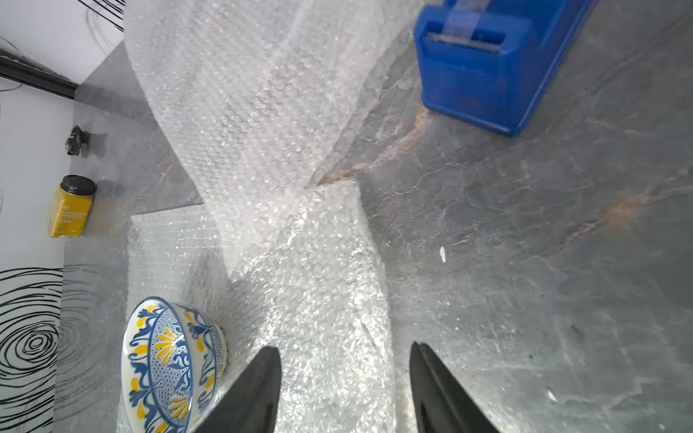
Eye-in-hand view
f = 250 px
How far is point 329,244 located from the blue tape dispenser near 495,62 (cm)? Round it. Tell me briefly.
Around 15 centimeters, point to point.
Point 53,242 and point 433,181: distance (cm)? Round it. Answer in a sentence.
It's about 84 centimeters.
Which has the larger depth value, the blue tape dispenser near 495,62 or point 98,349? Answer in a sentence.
The farther one is point 98,349.
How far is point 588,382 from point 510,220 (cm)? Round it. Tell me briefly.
Approximately 8 centimeters.
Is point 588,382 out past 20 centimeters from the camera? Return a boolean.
False
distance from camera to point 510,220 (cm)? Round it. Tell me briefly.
Roughly 15 centimeters from the viewpoint.
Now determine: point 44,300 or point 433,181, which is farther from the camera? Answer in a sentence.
Point 44,300 is further away.
